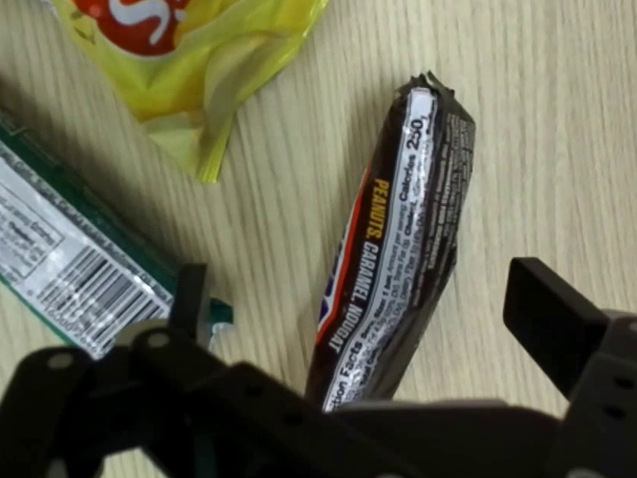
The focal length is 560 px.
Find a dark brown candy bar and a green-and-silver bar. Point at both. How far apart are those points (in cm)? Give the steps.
Dark brown candy bar: pixel (394, 248), depth ≈ 16.5 cm
Green-and-silver bar: pixel (21, 219), depth ≈ 16.4 cm
Gap across the image ≈ 11.1 cm
Depth gap = 16.5 − 16.4 = 0.1 cm
Straight-line distance = √(gap across the image² + depth gap²) = √(11.1² + 0.1²) = 11.1 cm
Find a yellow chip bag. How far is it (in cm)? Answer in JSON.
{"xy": [220, 37], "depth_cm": 14.4}
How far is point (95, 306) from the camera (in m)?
0.170
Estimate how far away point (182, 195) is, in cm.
18.9
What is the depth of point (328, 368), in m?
0.178
